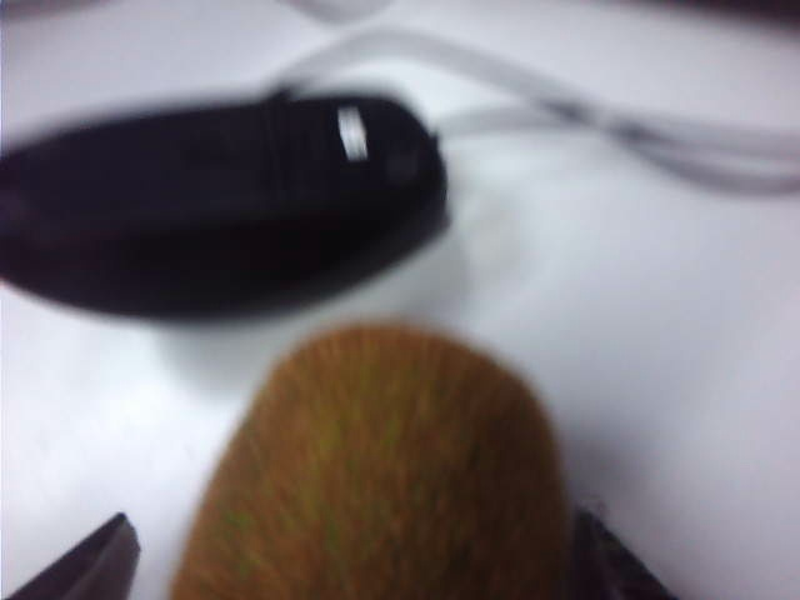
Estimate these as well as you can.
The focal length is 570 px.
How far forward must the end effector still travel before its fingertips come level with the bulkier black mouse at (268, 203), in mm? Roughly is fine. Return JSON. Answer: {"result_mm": 51}
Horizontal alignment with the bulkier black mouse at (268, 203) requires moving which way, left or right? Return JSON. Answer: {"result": "left"}
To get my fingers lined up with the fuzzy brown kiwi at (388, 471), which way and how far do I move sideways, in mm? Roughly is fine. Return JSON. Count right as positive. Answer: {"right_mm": 7}
